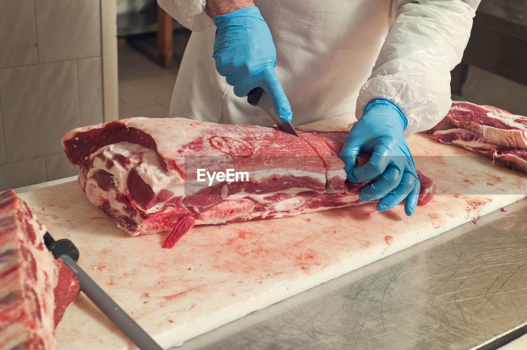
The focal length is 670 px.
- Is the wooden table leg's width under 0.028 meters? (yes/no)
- No.
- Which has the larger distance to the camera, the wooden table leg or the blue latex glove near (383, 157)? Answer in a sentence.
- The more distant is the wooden table leg.
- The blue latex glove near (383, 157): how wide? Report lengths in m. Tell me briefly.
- The blue latex glove near (383, 157): about 0.09 meters.
